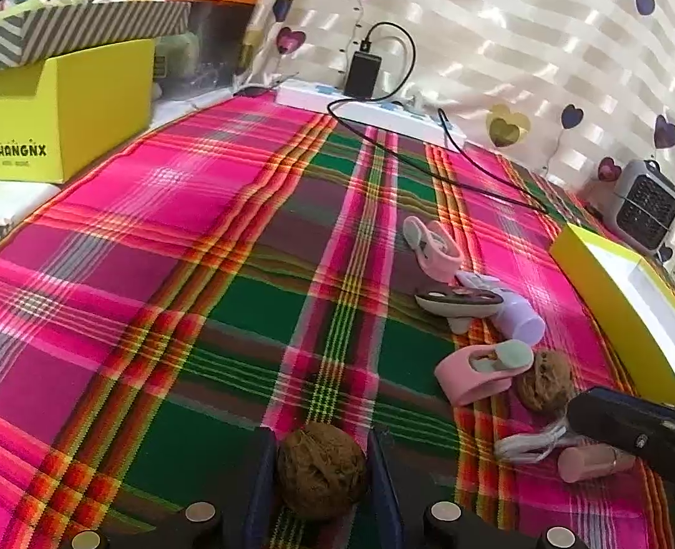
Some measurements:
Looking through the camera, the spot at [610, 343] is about 23 cm away.
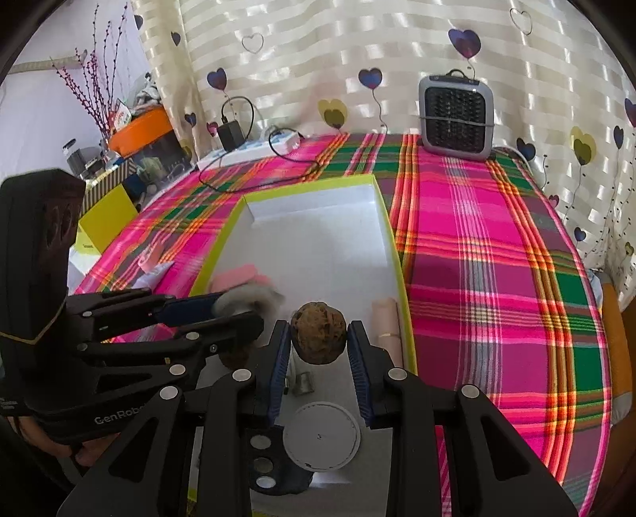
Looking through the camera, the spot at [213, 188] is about 41 cm away.
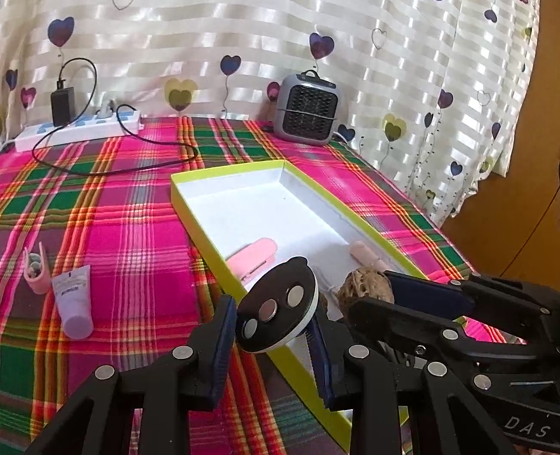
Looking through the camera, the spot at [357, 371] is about 7 cm away.
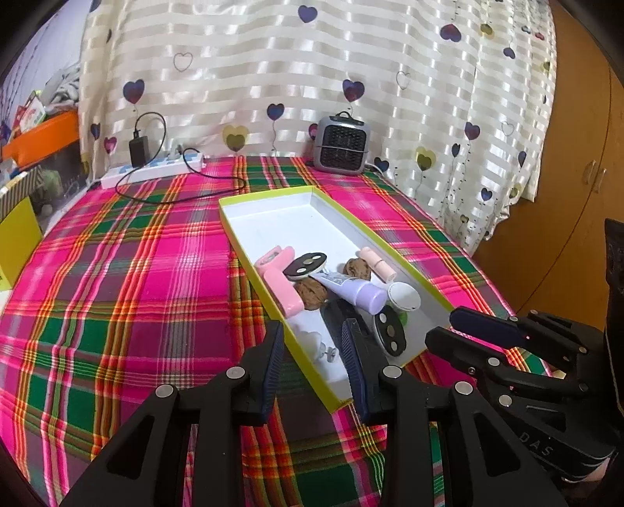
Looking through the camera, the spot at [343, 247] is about 30 cm away.
